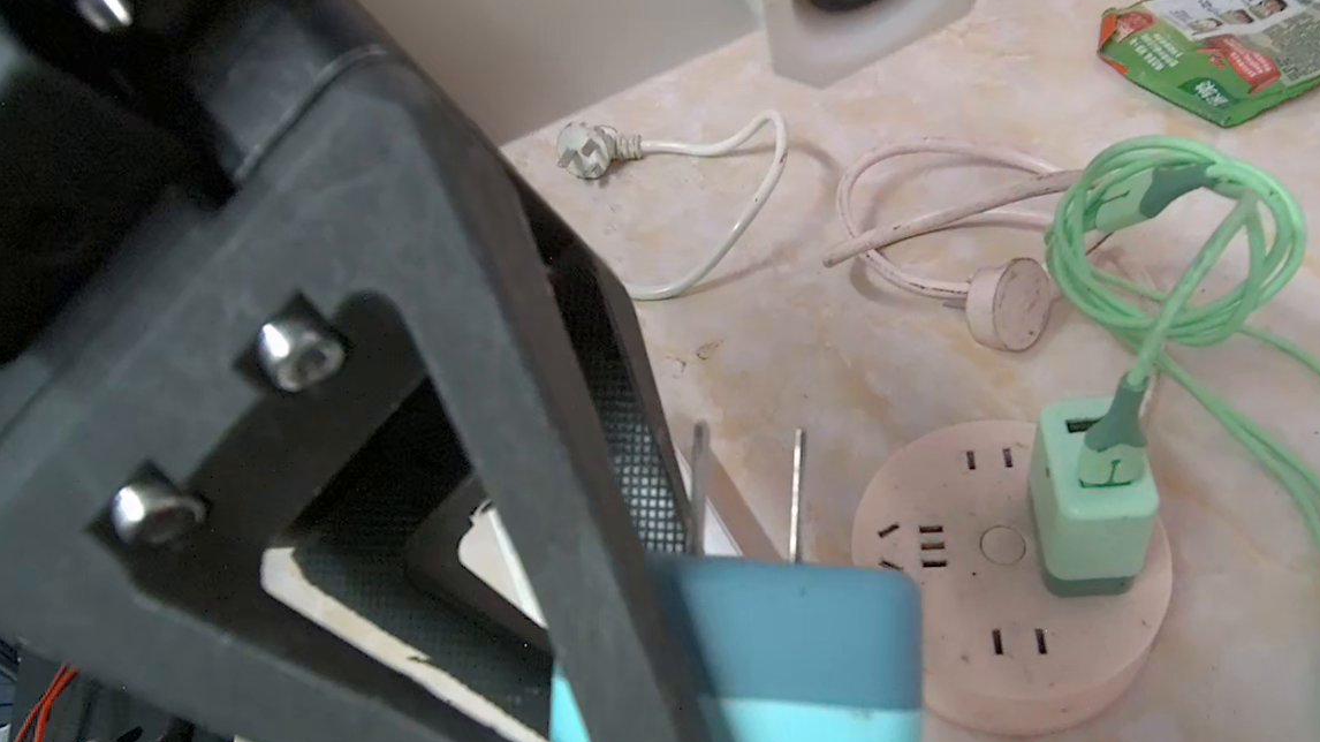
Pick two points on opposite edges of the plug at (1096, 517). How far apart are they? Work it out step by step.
True size ≈ 5.5 cm
Endpoints: (1081, 399), (1106, 593)
Apparent size = √((1106 - 1081)² + (593 - 399)²) = 196 px
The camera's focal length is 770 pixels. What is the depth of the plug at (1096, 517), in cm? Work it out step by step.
Distance from the camera = focal length · true size / apparent size = 770 · 5.5 / 196 = 21.6 cm
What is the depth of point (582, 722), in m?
0.076
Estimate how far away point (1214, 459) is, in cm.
29.4
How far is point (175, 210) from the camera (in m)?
0.076
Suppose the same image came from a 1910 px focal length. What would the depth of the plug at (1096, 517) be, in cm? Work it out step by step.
Distance from the camera = focal length · true size / apparent size = 1910 · 5.5 / 196 = 53.6 cm
